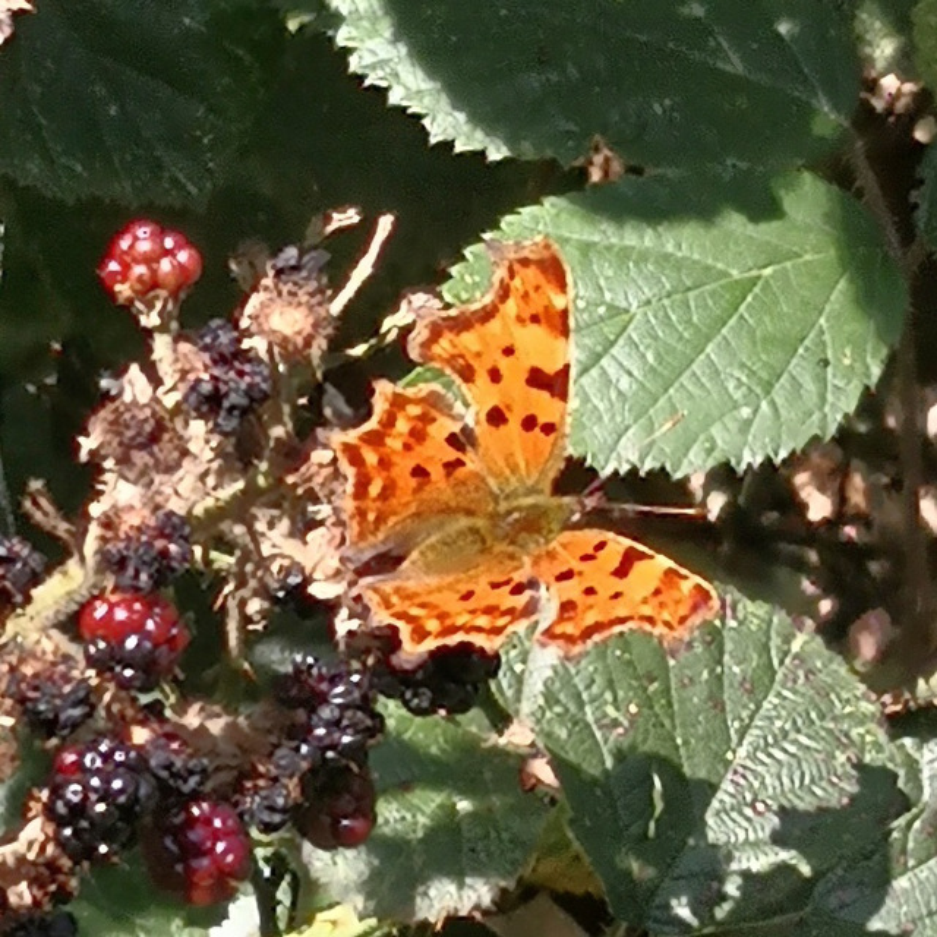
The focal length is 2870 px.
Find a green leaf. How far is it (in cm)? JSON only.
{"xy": [712, 315], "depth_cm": 34.3}
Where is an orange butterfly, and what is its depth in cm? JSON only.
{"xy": [497, 486], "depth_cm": 31.4}
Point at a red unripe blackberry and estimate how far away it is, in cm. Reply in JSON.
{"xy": [132, 637], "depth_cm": 27.4}
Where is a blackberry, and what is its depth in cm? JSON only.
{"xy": [97, 798], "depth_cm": 26.9}
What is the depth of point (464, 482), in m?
0.31
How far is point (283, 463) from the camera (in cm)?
29.2
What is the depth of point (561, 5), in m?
0.35
